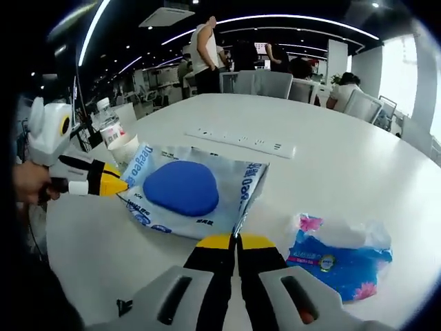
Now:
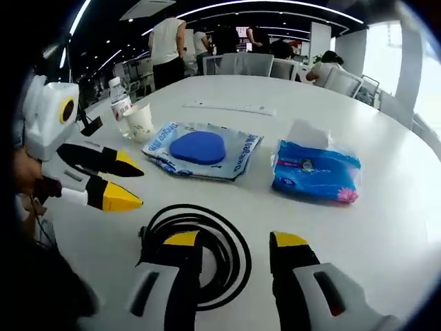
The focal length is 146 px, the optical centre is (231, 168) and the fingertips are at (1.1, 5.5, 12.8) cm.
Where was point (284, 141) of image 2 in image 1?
[302, 232]
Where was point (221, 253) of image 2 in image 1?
out of view
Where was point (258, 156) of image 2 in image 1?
[265, 220]
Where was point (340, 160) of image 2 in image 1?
[371, 255]
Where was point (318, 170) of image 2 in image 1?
[339, 268]
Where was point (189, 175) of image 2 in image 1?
[167, 233]
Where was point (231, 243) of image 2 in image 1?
out of view
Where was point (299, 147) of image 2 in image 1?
[322, 245]
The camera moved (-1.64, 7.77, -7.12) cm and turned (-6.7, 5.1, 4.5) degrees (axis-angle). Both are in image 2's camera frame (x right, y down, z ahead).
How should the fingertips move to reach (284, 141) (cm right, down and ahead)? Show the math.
Same point in image 1: (302, 232)
Lens distortion: too large to triangulate
Depth by eye ≈ 19.4 cm
Right of the camera ≈ 7.4 cm
Down from the camera ≈ -3.9 cm
From the fingertips = (right, down, depth) − fingertips = (7.4, -3.9, 19.4) − (1.1, 5.5, 12.8) = (6.3, -9.4, 6.6) cm
Between the fingers? no
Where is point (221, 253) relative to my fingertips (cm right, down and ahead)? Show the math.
Same point in image 1: out of view, so can't triangulate
Depth by eye ≈ 13.8 cm
Right of the camera ≈ -1.1 cm
Down from the camera ≈ 9.1 cm
From the fingertips = (right, down, depth) − fingertips = (-1.1, 9.1, 13.8) − (1.1, 5.5, 12.8) = (-2.2, 3.6, 1.0) cm
Between the fingers? no
